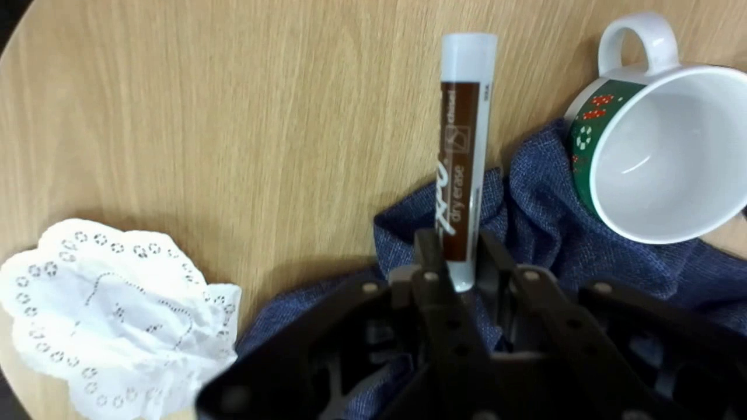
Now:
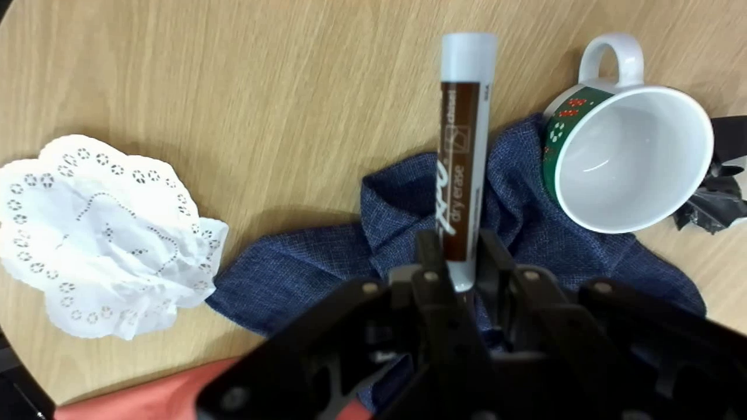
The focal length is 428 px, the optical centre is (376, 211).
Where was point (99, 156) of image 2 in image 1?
[97, 237]
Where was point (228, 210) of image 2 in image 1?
[238, 272]
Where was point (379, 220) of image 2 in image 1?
[397, 261]
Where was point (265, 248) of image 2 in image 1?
[283, 307]
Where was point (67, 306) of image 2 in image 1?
[92, 392]
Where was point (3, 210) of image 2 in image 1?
[12, 305]
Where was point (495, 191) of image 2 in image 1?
[523, 211]
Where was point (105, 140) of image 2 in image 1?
[100, 220]
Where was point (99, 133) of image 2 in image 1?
[92, 214]
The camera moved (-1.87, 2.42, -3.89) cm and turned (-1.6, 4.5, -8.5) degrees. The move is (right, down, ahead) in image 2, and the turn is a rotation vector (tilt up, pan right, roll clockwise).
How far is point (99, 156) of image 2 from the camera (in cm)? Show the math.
In image 1: (97, 237)
Lens distortion: small
With the camera's turn undone = (97, 237) rotated by (1.6, -4.5, 8.5) degrees = (47, 180)
Disparity in x = 47 - 99 = -52 px
Pixels from centre = 47 - 376 = -329 px
Depth = (focal length * move right - pixels from centre * move ahead) / disparity = (428 * (-1.87) - (-329) * (-3.89)) / (-52) = (-800.36 - 1279.81) / (-52) = -2080.17 / (-52) = 40.0 cm
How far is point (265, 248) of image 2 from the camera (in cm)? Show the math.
In image 1: (283, 307)
Lens distortion: small
With the camera's turn undone = (283, 307) rotated by (1.6, -4.5, 8.5) degrees = (235, 279)
Disparity in y = 279 - 248 = 31 px
Pixels from centre = 279 - 211 = 68 px
Depth = (focal length * move down - pixels from centre * move ahead) / disparity = (428 * 2.42 - 68 * (-3.89)) / 31 = (1035.76 - (-264.52)) / 31 = 1300.28 / 31 = 41.9 cm
